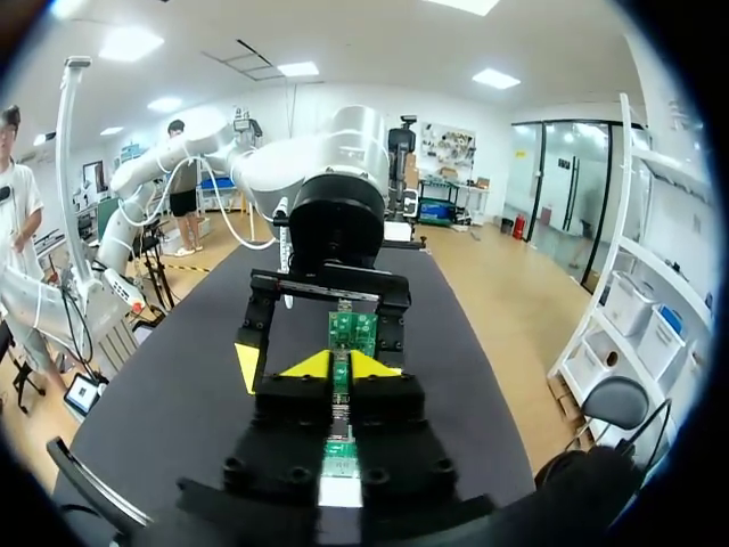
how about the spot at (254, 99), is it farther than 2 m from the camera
yes

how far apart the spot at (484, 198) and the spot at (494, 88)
2.21 m

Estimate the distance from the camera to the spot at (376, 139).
0.27 m

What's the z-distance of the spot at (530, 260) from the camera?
2.74 m

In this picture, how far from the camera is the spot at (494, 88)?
2.76 m

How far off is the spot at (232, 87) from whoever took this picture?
3.15 m

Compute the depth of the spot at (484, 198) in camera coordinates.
4.01 m

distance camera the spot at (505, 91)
2.74 m

